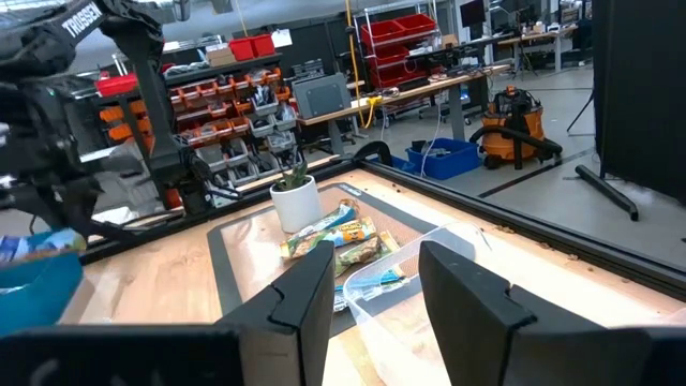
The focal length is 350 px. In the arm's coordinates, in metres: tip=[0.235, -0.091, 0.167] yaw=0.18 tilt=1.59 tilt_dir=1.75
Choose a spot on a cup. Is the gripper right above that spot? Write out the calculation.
Cup: at (297, 198)
Spot straight below the gripper: below the picture
Gap right in the picture ≈ -0.114 m
Gap up in the picture ≈ 0.415 m
Picture right, in the arm's axes = (cos(yaw), sin(yaw)) = (cos(0.18), sin(0.18)) = (0.984, 0.179)
Picture up, in the arm's axes = (-sin(yaw), cos(yaw)) = (-0.179, 0.984)
Move = gap right × picture right + gap up × picture up = -0.114 × (0.984, 0.179) + 0.415 × (-0.179, 0.984) = (-0.186, 0.388) m
Goal = tip + move = (0.235, -0.091) + (-0.186, 0.388) = (0.049, 0.297) m
Distance to move = √((-0.186)² + 0.388²) = 0.430 m
Lined up (within 0.02 m)? 0.430 ≥ 0.02, so no
